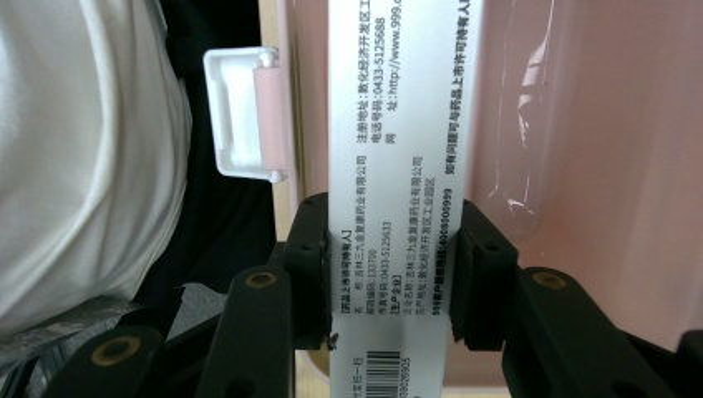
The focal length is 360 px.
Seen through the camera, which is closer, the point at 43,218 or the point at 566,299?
the point at 566,299

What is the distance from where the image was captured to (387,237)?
0.270ft

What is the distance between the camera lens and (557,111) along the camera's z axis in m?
0.227

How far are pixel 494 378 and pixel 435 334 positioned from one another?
0.080 metres

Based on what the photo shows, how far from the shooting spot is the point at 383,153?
77mm

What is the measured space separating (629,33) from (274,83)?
17.8 centimetres

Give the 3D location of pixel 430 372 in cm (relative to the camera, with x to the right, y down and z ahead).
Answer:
(2.1, 4.6, 9.4)

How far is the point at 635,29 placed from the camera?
6.74 inches

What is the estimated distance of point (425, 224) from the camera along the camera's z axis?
0.081 m

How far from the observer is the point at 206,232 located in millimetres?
327

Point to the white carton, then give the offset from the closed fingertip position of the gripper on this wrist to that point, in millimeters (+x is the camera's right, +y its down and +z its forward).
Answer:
(398, 125), offset (1, -22, -37)

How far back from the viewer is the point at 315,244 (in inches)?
3.00

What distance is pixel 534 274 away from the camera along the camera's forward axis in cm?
7.2

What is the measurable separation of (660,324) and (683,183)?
0.197 ft

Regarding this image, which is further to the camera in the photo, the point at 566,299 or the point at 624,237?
the point at 624,237

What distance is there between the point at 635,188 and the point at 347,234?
0.161 m

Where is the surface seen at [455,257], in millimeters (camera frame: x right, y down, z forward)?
(24, 14, 84)

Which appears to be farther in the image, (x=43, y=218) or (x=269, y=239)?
(x=269, y=239)
